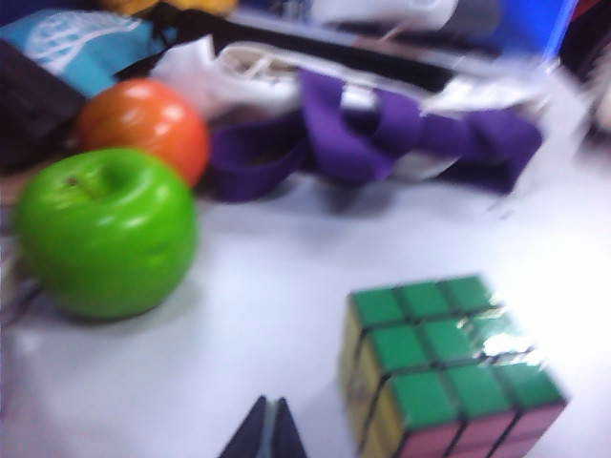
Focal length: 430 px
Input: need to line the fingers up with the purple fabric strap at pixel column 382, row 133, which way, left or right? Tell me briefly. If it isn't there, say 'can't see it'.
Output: The purple fabric strap at pixel column 382, row 133 lies to the gripper's right.
